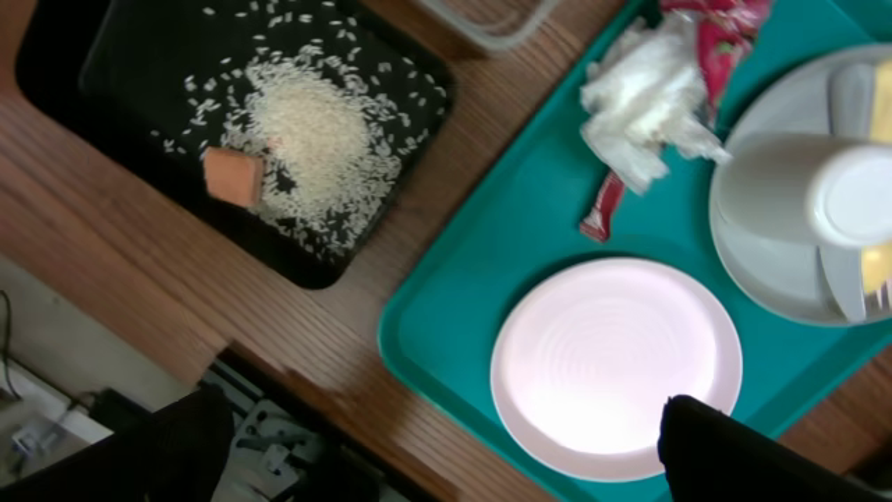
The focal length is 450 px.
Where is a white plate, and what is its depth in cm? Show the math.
Pixel: (618, 336)
Edges: (521, 445), (704, 288)
Size in the image = √((704 - 521)² + (445 - 288)²) = 241 px
Actual size ≈ 18.7 cm
Depth = focal length · actual size / size in the image = 450 · 18.7 / 241 = 34.9 cm
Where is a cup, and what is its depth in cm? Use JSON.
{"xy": [803, 183], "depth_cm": 24.8}
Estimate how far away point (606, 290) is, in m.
0.345
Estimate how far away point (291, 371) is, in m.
0.394
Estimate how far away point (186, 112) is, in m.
0.347
